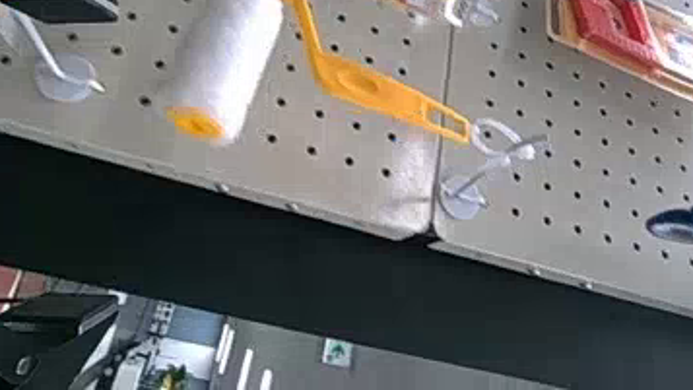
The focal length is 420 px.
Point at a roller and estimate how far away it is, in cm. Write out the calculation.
Pixel: (204, 96)
Endpoints: (184, 38), (260, 73)
Apparent span = sqrt((260 - 184)^2 + (73 - 38)^2) = 84 px
True span ≈ 3.9 cm
Depth = focal length * true span / apparent span = 420 * 3.9 / 84 = 19.5 cm
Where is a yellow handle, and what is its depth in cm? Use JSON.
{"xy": [350, 82], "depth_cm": 21.9}
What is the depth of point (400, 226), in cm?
30.3
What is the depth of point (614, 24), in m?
0.366
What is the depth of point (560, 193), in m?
0.347
